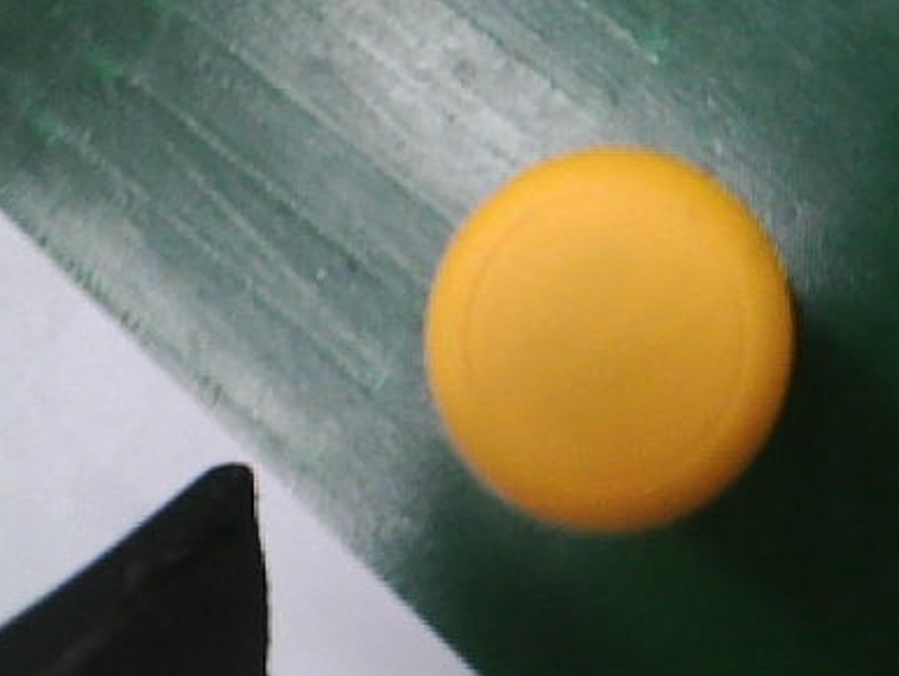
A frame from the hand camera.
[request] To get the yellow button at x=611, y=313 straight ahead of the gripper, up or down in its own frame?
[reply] For pointing at the yellow button at x=611, y=313, the required vertical shift in the gripper frame is up.
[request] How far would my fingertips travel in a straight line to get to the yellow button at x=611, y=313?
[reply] The fingertips are 2.3 cm from the yellow button at x=611, y=313.
